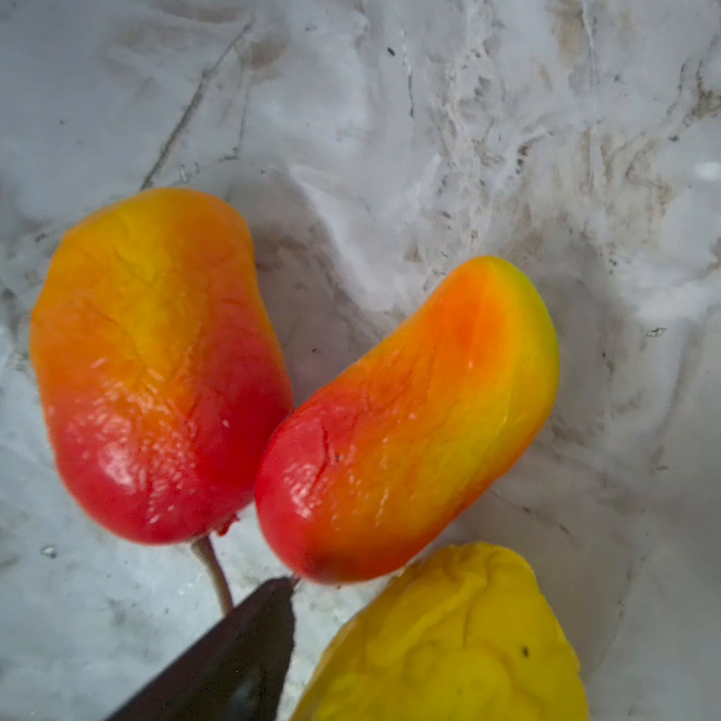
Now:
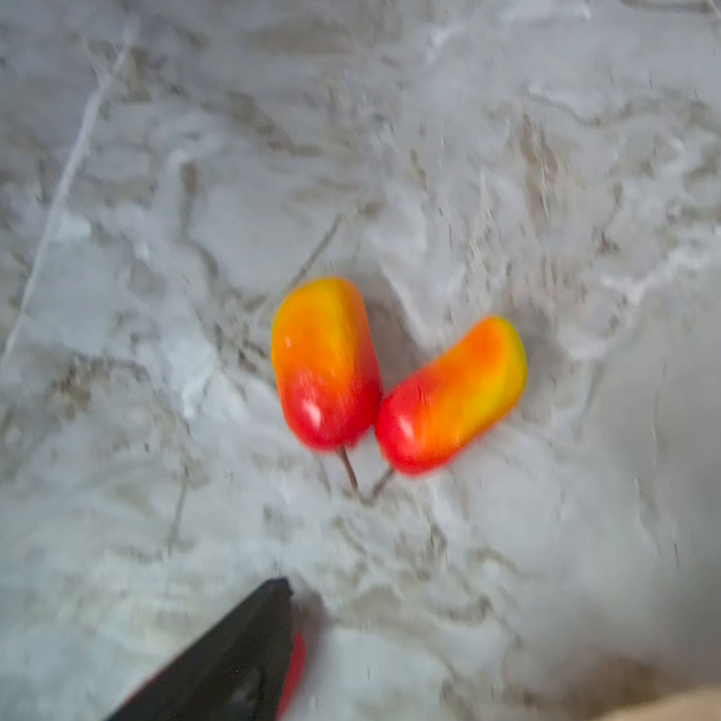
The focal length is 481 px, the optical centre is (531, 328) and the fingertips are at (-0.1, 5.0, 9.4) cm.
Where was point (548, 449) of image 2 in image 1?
[602, 491]
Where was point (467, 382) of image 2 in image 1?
[429, 408]
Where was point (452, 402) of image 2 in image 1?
[398, 453]
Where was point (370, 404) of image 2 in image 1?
[248, 447]
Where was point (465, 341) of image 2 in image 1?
[426, 319]
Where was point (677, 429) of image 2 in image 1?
out of view
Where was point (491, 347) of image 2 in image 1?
[481, 327]
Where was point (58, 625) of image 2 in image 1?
out of view
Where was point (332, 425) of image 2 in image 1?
[164, 504]
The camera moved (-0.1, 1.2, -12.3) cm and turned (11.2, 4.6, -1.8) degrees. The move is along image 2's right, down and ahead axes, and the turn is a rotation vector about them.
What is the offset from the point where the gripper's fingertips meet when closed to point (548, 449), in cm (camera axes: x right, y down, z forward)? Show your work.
In image 1: (602, 491)
Lens distortion: small
With the camera's turn undone = (602, 491) rotated by (-11.2, -4.6, 1.8) degrees = (560, 605)
Parallax in y = 605 - 449 = 156 px
Pixels from centre = 605 - 328 = 277 px
Depth = (focal length * move down - pixels from centre * move ahead) / parallax = (481 * 1.2 - 277 * (-12.3)) / 156 = (577.2 - (-3407.1)) / 156 = 3984.3 / 156 = 25.5 cm
Right of the camera ≈ 0.9 cm
Down from the camera ≈ 6.1 cm
From the fingertips = (right, down, depth) - fingertips = (0.9, 6.1, 25.5) - (-0.1, 5.0, 9.4) = (1.0, 1.1, 16.1) cm
Would closing now pinch that exact spot? no
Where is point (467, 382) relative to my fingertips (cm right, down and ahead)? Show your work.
In image 1: (429, 408)
Lens distortion: small
With the camera's turn undone = (429, 408) rotated by (-11.2, -4.6, 1.8) degrees = (377, 508)
Parallax in y = 508 - 382 = 126 px
Pixels from centre = 508 - 328 = 180 px
Depth = (focal length * move down - pixels from centre * move ahead) / parallax = (481 * 1.2 - 180 * (-12.3)) / 126 = (577.2 - (-2214)) / 126 = 2791.2 / 126 = 22.2 cm
Right of the camera ≈ -3.0 cm
Down from the camera ≈ 2.3 cm
From the fingertips = (right, down, depth) - fingertips = (-3.0, 2.3, 22.2) - (-0.1, 5.0, 9.4) = (-2.9, -2.7, 12.8) cm
Would closing now pinch that exact spot? no
